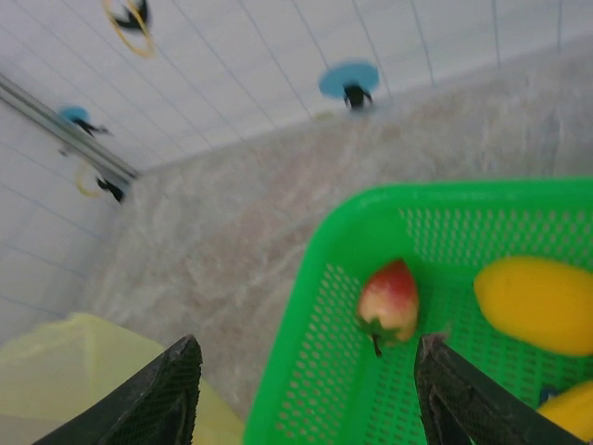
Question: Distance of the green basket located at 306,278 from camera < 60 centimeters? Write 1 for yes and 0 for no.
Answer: 1

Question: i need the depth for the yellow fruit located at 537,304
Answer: 23.0 centimeters.

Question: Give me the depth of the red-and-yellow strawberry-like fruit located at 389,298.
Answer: 28.0 centimeters.

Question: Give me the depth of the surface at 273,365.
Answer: 26.5 centimeters.

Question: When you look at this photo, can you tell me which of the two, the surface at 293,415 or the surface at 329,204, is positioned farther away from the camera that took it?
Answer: The surface at 329,204.

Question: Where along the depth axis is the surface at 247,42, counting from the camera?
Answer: 49.0 centimeters.

